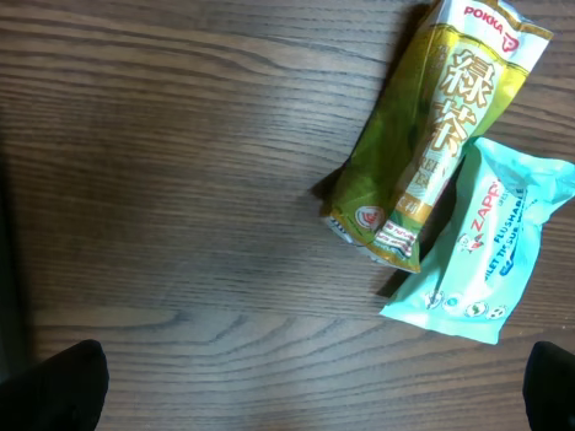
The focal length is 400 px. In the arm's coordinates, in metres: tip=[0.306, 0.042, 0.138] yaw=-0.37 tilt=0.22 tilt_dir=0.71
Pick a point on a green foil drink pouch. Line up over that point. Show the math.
Green foil drink pouch: at (474, 49)
Where the gripper would land: (281, 214)
Offset right in the picture ≈ 0.081 m
Offset up in the picture ≈ 0.086 m
Picture right, in the arm's axes = (cos(yaw), sin(yaw)) = (cos(-0.37), sin(-0.37)) = (0.932, -0.362)
Picture up, in the arm's axes = (-sin(yaw), cos(yaw)) = (0.362, 0.932)
Move = offset right * picture right + offset up * picture up = 0.081 * (0.932, -0.362) + 0.086 * (0.362, 0.932) = (0.107, 0.051) m
New position = tip + move = (0.306, 0.042) + (0.107, 0.051) = (0.413, 0.093) m
Distance to move = sqrt(0.107^2 + 0.051^2) = 0.119 m
Already lined up (within 0.02 m)? 0.119 >= 0.02, so no
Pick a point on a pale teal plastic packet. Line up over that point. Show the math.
Pale teal plastic packet: at (456, 300)
Where the gripper would land: (281, 214)
Offset right in the picture ≈ 0.100 m
Offset up in the picture ≈ -0.046 m
Picture right, in the arm's axes = (cos(yaw), sin(yaw)) = (cos(-0.37), sin(-0.37)) = (0.932, -0.362)
Picture up, in the arm's axes = (-sin(yaw), cos(yaw)) = (0.362, 0.932)
Move = offset right * picture right + offset up * picture up = 0.100 * (0.932, -0.362) + (-0.046) * (0.362, 0.932) = (0.077, -0.079) m
New position = tip + move = (0.306, 0.042) + (0.077, -0.079) = (0.383, -0.037) m
Distance to move = sqrt(0.077^2 + (-0.079)^2) = 0.110 m
Already lined up (within 0.02 m)? 0.110 >= 0.02, so no
